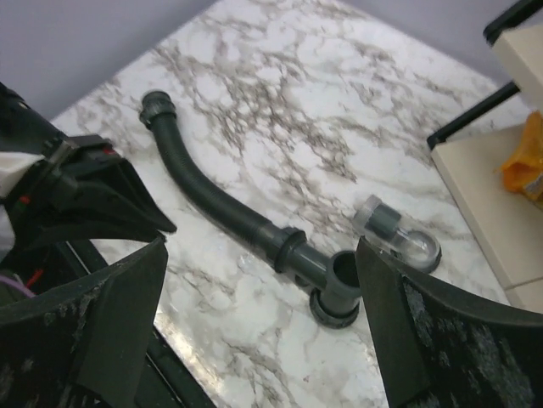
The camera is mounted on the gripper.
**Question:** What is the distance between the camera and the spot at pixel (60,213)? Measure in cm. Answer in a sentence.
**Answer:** The spot at pixel (60,213) is at a depth of 23 centimetres.

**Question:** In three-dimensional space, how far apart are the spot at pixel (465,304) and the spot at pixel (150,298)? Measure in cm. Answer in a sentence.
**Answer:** The direct distance between the spot at pixel (465,304) and the spot at pixel (150,298) works out to 11 centimetres.

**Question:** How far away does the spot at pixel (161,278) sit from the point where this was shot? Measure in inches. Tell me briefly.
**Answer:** The spot at pixel (161,278) sits 6 inches from the camera.

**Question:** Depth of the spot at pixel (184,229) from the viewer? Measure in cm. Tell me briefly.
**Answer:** The spot at pixel (184,229) sits 55 centimetres from the camera.

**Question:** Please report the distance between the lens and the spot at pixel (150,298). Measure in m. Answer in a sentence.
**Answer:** The z-distance from the camera to the spot at pixel (150,298) is 0.13 metres.

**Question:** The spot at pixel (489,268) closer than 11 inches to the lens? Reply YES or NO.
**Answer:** NO

